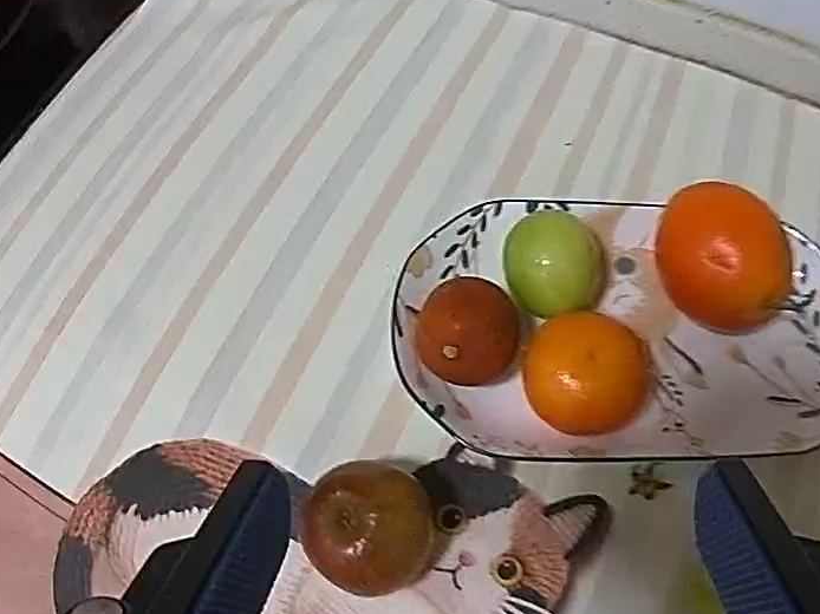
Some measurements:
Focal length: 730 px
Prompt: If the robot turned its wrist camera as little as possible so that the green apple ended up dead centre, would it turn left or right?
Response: Right

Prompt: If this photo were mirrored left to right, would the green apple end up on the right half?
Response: No

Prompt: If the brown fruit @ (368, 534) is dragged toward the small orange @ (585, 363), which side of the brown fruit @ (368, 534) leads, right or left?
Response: Right

